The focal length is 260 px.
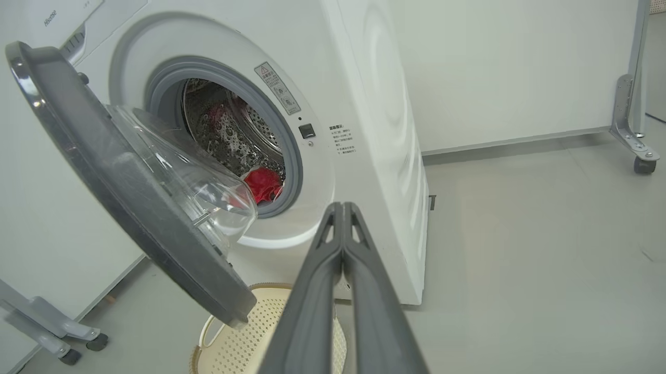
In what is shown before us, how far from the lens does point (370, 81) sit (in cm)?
38.0

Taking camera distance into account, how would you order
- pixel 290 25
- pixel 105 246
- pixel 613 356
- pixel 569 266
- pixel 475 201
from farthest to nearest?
pixel 105 246 > pixel 475 201 > pixel 569 266 > pixel 613 356 > pixel 290 25

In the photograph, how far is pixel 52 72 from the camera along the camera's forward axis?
0.650ft

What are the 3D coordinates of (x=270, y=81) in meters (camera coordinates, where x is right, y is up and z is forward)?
(-0.092, 0.186, 0.378)

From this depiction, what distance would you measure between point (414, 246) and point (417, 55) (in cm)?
61.2

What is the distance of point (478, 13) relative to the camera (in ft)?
2.267

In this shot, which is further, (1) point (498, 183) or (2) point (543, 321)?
(1) point (498, 183)

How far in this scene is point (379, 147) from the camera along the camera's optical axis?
396 millimetres

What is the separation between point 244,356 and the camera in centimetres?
60.1

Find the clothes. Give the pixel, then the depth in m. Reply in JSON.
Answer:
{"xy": [263, 184], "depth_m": 0.638}

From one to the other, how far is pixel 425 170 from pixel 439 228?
369 millimetres

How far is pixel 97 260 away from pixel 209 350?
87.6 centimetres

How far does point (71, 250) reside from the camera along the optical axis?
3.173 feet

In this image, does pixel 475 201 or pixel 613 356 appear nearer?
pixel 613 356

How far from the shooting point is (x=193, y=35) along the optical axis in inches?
14.35

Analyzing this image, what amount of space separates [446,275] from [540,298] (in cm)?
19.2

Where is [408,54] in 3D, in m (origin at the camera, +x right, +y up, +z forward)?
(0.235, 0.480, 0.798)

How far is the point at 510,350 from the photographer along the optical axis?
47.0 cm
